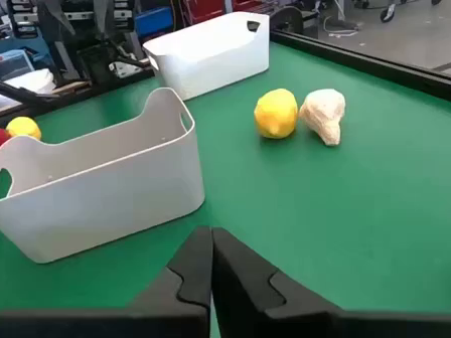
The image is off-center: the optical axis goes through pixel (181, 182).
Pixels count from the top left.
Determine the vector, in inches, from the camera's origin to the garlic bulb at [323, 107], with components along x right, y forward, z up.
[5.7, 13.1, 3.1]
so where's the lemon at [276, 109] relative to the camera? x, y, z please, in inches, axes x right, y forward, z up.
[3.9, 13.7, 3.1]
